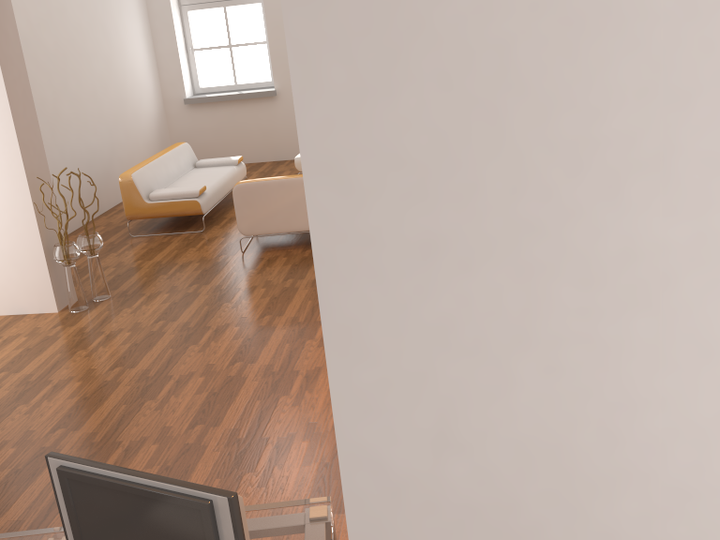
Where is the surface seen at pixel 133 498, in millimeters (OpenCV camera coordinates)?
(-478, 482, 1744)

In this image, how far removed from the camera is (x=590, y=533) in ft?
3.30

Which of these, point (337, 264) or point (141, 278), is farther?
point (141, 278)

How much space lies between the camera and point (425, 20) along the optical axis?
2.76 feet

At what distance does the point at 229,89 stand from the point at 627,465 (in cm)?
1172

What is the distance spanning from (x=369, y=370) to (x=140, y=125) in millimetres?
10735

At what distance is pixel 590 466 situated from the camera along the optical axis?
977 mm

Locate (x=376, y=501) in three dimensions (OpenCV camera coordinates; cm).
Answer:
(2, 29, 103)

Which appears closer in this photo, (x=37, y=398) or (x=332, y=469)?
(x=332, y=469)

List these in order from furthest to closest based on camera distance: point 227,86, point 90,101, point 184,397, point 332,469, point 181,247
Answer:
1. point 227,86
2. point 90,101
3. point 181,247
4. point 184,397
5. point 332,469

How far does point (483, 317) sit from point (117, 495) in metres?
1.14

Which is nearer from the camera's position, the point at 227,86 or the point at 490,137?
the point at 490,137

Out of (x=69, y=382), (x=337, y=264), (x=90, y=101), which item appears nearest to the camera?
(x=337, y=264)

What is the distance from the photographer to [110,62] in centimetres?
1030

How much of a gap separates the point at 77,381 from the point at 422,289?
4679 millimetres

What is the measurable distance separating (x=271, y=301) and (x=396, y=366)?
5318mm

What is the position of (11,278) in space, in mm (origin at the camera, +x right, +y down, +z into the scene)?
(-2716, 70, 6460)

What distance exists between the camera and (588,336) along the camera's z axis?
3.04 ft

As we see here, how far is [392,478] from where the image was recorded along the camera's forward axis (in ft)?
3.33

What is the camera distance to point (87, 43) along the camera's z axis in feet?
31.9

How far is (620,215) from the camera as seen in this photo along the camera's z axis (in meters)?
0.88

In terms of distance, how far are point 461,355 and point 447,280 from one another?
0.09 m

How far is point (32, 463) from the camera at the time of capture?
4.23 meters
